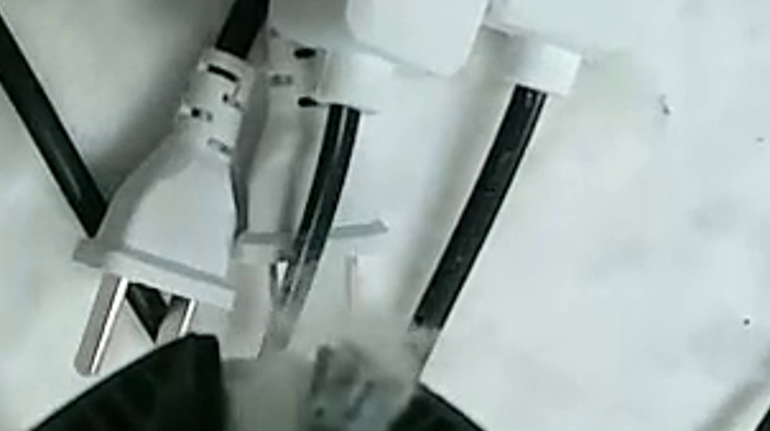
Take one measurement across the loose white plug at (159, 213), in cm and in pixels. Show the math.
Actual span: about 1.9 cm
Endpoints: (110, 208), (237, 222)
Span in pixels = sqrt((237 - 110)^2 + (222 - 208)^2) = 128 px
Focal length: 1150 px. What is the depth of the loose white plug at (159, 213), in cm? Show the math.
Depth = focal length * actual span / span in pixels = 1150 * 1.9 / 128 = 17.1 cm
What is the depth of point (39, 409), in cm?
18.8
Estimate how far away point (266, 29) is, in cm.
17.8
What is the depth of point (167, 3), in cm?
18.1
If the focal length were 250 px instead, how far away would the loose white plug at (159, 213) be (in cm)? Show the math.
Depth = focal length * actual span / span in pixels = 250 * 1.9 / 128 = 3.7 cm
